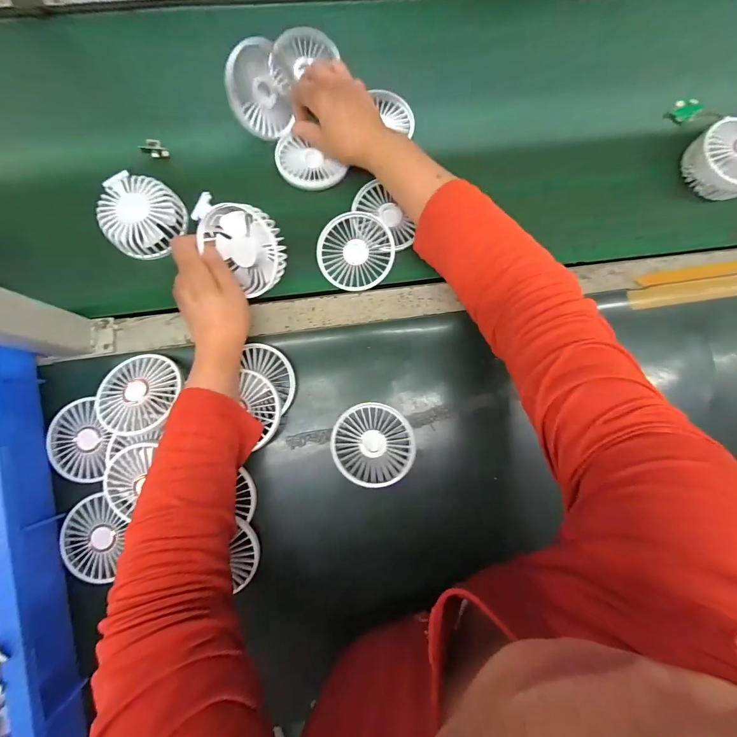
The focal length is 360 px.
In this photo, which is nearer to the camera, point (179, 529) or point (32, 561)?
point (179, 529)

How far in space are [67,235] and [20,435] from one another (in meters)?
0.256

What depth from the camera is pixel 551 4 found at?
1.611 ft

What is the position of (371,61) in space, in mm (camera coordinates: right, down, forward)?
(5, -523, 608)

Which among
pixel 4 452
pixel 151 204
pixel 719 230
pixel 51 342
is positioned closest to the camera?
pixel 4 452

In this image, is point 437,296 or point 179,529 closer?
point 179,529

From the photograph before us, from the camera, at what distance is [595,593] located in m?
0.201

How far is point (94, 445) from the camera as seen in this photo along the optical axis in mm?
383

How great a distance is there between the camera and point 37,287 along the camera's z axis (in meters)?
0.430

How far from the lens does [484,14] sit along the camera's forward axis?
53.2cm

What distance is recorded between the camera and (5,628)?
0.298 m

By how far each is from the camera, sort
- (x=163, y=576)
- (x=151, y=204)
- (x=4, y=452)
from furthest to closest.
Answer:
(x=151, y=204) > (x=4, y=452) > (x=163, y=576)

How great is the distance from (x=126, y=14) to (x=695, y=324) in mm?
797

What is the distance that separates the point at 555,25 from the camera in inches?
19.68

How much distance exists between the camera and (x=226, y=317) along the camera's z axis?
0.346 meters

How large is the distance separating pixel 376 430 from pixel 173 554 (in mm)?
214

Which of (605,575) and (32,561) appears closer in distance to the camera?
(605,575)

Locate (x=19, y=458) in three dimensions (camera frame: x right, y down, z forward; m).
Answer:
(-0.333, 0.086, 0.340)

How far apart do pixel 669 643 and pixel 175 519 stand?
0.321 meters

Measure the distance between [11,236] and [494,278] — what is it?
0.520 m

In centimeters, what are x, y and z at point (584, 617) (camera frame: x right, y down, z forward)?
(12.0, 13.8, 19.9)

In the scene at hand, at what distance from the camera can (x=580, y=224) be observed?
561 mm

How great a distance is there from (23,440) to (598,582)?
0.494 metres
